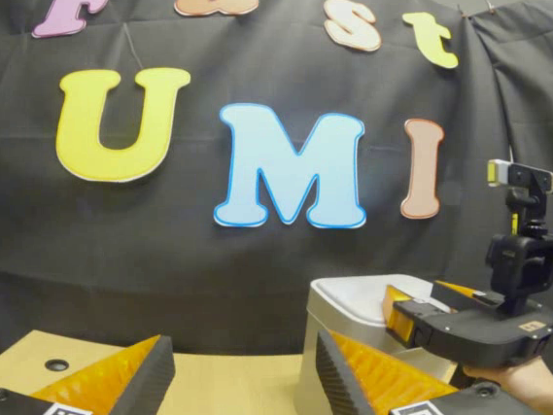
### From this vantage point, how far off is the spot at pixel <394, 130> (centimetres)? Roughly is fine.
Maybe 86 cm.

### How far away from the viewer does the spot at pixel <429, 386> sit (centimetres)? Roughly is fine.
9 cm, roughly.

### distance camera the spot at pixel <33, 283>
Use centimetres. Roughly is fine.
It's about 62 cm away.

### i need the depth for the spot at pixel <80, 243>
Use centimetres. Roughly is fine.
Estimated at 67 cm.

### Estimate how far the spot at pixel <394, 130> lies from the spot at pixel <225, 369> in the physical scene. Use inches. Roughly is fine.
Somewhere around 34 in.

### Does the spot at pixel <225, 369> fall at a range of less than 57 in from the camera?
yes

